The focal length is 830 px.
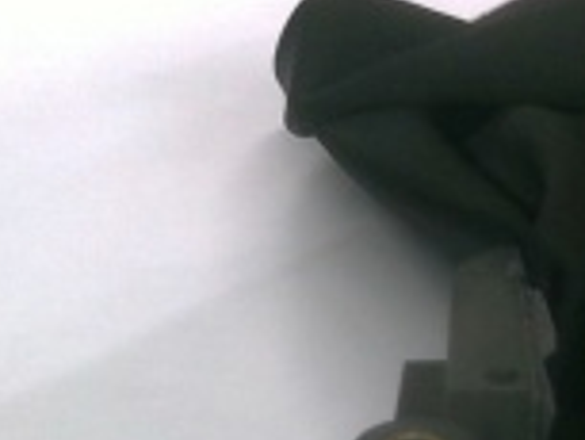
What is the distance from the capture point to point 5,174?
15.3 centimetres

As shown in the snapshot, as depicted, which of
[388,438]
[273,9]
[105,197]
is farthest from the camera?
[273,9]

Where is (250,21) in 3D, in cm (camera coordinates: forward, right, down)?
(17.5, -0.7, -4.0)

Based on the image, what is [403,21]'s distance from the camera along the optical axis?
15.9cm

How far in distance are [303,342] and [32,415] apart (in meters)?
0.041

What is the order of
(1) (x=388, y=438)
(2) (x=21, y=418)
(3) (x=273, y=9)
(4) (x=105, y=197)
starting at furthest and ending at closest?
1. (3) (x=273, y=9)
2. (4) (x=105, y=197)
3. (2) (x=21, y=418)
4. (1) (x=388, y=438)

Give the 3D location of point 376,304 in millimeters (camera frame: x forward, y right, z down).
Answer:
(141, 15, 14)

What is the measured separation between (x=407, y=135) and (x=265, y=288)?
0.035 metres

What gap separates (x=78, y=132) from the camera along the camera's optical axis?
0.159m

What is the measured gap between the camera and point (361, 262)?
14.4 cm

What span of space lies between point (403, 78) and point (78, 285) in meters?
0.063

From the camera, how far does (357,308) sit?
141 millimetres

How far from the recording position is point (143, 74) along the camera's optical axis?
16.6cm

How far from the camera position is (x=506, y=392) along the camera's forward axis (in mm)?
74

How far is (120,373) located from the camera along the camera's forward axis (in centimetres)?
13.4

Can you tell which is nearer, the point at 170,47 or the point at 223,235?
the point at 223,235

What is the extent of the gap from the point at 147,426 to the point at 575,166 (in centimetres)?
7.8

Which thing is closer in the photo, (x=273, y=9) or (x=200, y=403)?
(x=200, y=403)

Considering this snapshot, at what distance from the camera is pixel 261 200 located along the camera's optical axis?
0.152 metres

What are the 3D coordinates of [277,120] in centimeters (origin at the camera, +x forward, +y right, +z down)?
(16.1, -0.2, -1.8)

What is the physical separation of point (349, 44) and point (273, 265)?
0.146 ft

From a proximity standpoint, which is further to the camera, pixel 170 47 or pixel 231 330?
pixel 170 47

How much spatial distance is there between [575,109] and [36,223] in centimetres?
9.2
